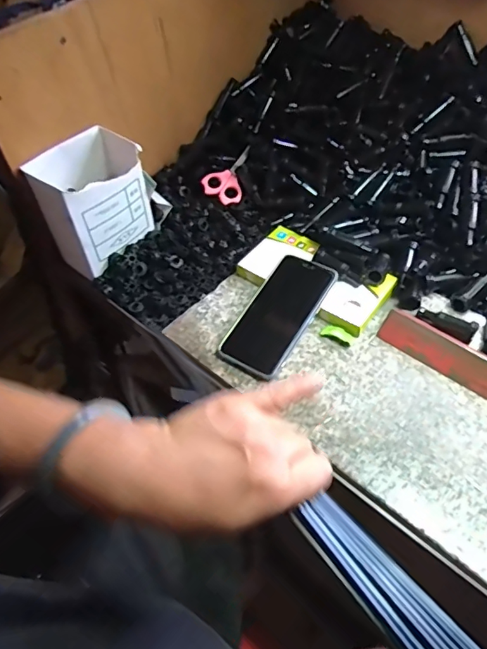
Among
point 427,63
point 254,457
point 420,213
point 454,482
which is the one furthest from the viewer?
point 427,63

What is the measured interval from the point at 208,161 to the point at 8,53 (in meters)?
0.296

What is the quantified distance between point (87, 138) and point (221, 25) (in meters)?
0.270

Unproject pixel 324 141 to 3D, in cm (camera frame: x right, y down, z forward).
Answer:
(11.7, -26.5, 70.3)

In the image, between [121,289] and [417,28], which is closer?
[121,289]

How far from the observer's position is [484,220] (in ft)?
1.951

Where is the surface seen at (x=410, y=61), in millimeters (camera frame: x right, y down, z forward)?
(255, -403, 744)

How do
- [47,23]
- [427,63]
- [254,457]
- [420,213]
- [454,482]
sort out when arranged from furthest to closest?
[427,63]
[420,213]
[47,23]
[454,482]
[254,457]

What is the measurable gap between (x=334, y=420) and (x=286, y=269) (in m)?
0.198

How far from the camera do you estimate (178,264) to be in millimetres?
660

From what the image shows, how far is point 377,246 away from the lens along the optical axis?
60.8cm

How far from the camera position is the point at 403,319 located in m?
0.544

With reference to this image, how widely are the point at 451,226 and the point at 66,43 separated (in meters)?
0.501

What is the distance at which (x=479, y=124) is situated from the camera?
625 mm

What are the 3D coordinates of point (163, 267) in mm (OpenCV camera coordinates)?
(-107, -77, 653)

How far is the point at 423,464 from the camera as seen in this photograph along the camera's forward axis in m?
0.462

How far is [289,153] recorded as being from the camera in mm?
721

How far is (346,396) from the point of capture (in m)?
0.514

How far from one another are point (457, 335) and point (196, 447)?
387 millimetres

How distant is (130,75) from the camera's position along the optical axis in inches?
25.15

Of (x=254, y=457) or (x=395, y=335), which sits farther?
(x=395, y=335)

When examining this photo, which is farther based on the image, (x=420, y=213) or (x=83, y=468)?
(x=420, y=213)

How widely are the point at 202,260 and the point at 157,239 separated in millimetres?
71
